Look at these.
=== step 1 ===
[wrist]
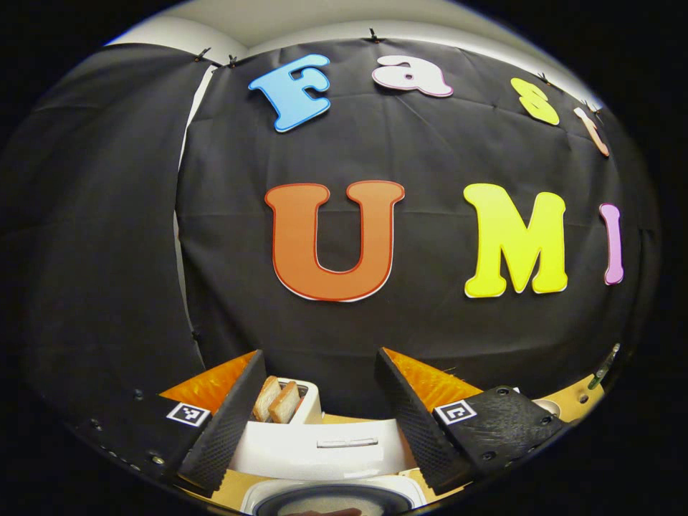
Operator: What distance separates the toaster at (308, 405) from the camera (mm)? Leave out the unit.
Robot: 323
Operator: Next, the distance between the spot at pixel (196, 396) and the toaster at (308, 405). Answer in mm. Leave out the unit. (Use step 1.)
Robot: 335
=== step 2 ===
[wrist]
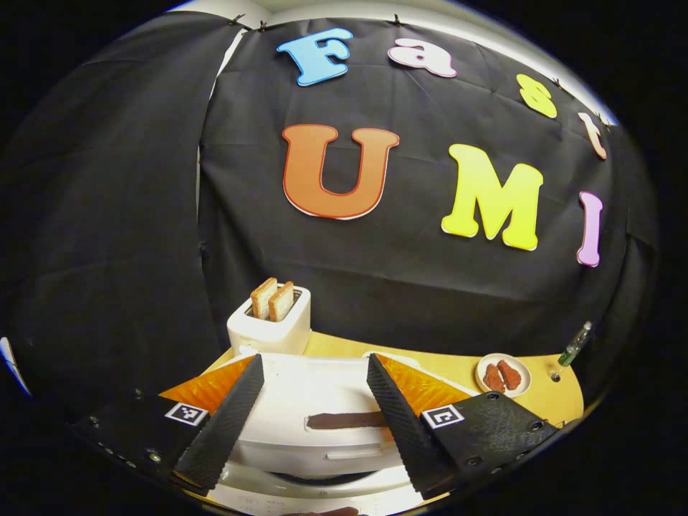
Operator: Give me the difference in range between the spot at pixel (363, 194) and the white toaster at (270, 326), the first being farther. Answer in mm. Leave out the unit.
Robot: 213
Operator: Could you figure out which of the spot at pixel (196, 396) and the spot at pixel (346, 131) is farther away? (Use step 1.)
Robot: spot at pixel (346, 131)
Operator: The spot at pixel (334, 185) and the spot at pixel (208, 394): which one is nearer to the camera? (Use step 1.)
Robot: spot at pixel (208, 394)
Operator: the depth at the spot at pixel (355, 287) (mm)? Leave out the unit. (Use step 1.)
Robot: 484
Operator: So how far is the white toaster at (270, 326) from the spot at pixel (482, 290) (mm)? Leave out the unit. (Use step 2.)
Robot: 603
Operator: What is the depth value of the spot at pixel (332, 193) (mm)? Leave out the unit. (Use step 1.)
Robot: 491
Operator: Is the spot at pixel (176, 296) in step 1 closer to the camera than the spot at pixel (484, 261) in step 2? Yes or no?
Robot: yes
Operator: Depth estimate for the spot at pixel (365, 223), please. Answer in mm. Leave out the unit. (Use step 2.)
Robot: 592
